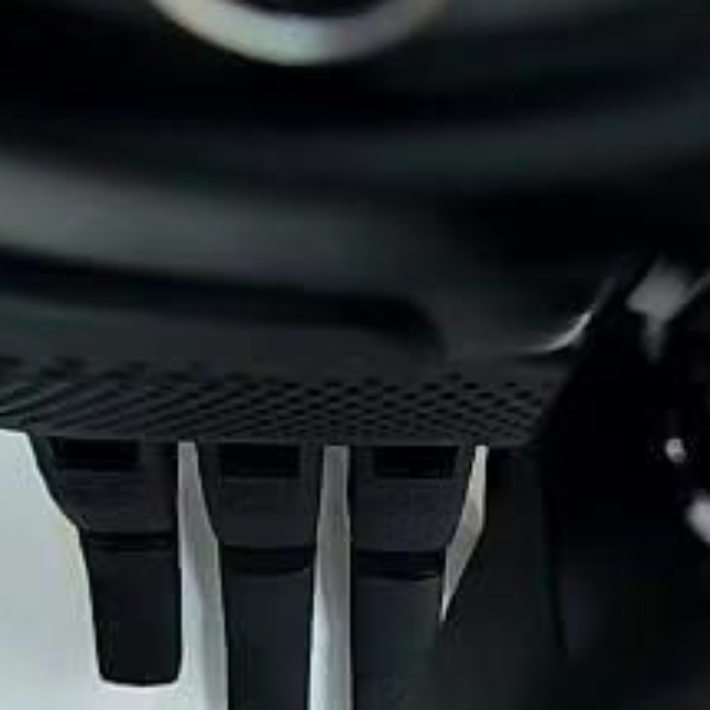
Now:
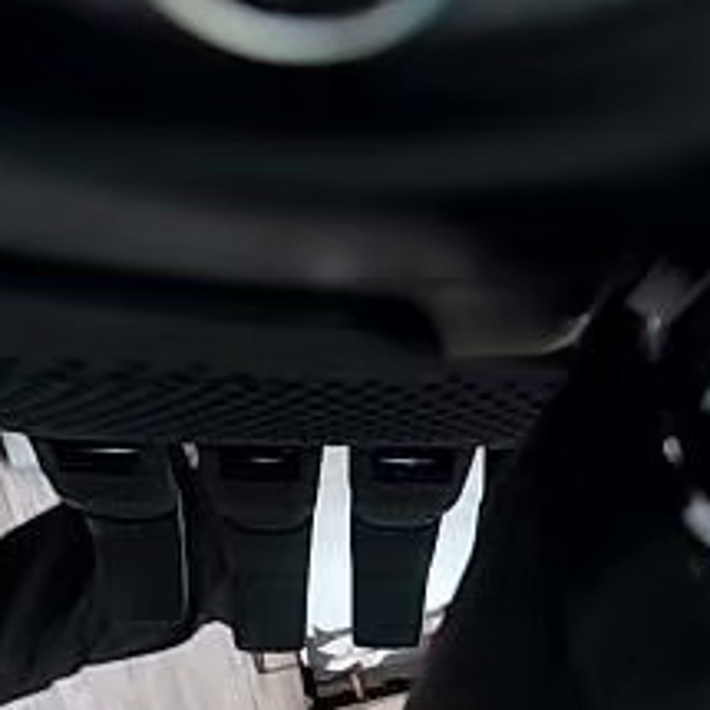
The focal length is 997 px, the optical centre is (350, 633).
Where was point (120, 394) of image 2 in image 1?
on the gripper
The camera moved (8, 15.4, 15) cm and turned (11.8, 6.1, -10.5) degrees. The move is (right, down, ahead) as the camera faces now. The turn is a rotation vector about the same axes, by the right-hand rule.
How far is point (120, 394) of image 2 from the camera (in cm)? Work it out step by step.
Match in image 1: it moves with the camera, so can't triangulate
Depth by eye ≈ 7.5 cm
